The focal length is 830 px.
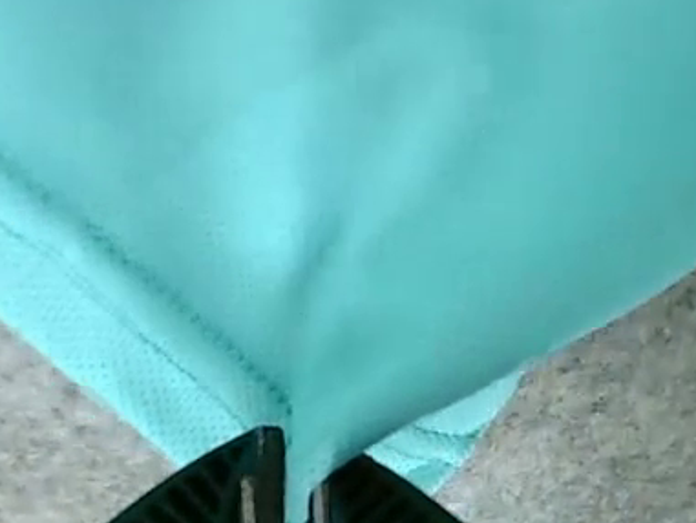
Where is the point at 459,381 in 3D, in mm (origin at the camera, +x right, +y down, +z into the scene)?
(20, 22, 149)

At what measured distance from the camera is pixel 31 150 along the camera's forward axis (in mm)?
126

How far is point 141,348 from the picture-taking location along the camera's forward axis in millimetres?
136

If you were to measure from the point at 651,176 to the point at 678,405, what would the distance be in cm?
5.6

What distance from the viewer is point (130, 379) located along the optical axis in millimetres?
137

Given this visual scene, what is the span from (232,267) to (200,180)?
15mm

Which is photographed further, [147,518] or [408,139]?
[408,139]

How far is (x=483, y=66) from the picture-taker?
0.132m

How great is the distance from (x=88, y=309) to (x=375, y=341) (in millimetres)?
48

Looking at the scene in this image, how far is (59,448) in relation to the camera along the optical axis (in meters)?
0.151

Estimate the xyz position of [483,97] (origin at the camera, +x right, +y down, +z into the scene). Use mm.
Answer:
(21, -25, 133)

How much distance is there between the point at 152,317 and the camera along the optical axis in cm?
13.7

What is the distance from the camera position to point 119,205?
0.132m

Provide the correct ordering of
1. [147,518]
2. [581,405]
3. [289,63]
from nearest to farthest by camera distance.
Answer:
[147,518], [289,63], [581,405]

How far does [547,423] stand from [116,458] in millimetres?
86

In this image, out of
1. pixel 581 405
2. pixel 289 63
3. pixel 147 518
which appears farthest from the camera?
pixel 581 405

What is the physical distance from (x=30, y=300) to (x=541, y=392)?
97mm

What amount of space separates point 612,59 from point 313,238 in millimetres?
54

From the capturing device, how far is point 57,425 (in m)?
0.148

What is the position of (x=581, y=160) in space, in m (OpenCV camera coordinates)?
(0.038, -0.016, 0.139)

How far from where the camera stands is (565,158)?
139 mm

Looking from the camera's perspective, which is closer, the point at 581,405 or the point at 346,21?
the point at 346,21
